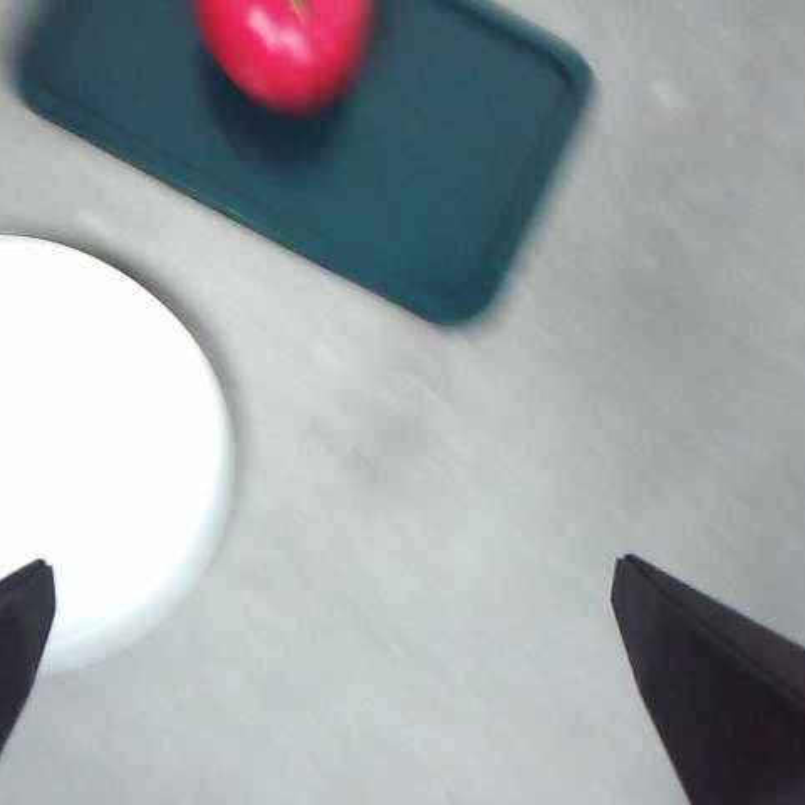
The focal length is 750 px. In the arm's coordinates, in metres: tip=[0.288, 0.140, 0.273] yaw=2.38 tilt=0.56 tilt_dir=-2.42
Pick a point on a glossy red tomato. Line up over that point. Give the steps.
Glossy red tomato: at (292, 54)
Going straight down, the gripper lands at: (304, 554)
Offset right in the image ≈ -0.011 m
Offset up in the image ≈ 0.212 m
Image right, in the arm's axes = (cos(yaw), sin(yaw)) = (cos(2.38), sin(2.38)) = (-0.724, 0.690)
Image up, in the arm's axes = (-sin(yaw), cos(yaw)) = (-0.690, -0.724)
Move = offset right * image right + offset up * image up = -0.011 * (-0.724, 0.690) + 0.212 * (-0.690, -0.724) = (-0.138, -0.161) m
Target = tip + move = (0.288, 0.140) + (-0.138, -0.161) = (0.150, -0.021) m
Distance to move = sqrt((-0.138)^2 + (-0.161)^2) = 0.212 m
Lined up before moving (within 0.02 m)? 0.212 >= 0.02, so no
